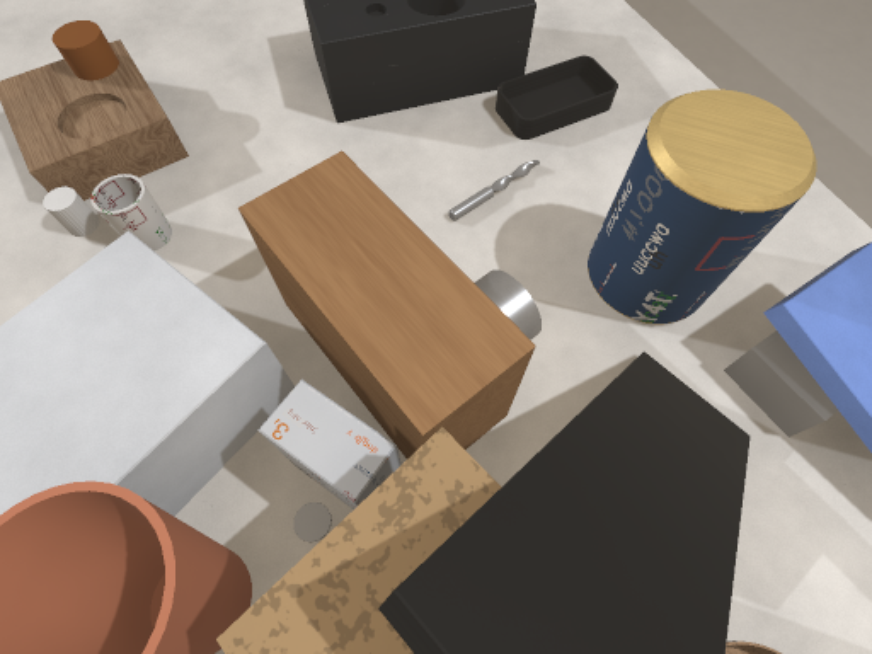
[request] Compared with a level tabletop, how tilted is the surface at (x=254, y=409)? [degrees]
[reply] 90
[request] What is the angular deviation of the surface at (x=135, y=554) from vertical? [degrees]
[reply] 6
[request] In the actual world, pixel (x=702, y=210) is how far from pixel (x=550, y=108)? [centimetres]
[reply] 21
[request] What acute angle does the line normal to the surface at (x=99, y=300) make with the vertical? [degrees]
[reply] 0
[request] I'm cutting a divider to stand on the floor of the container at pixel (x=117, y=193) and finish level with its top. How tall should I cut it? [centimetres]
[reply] 4
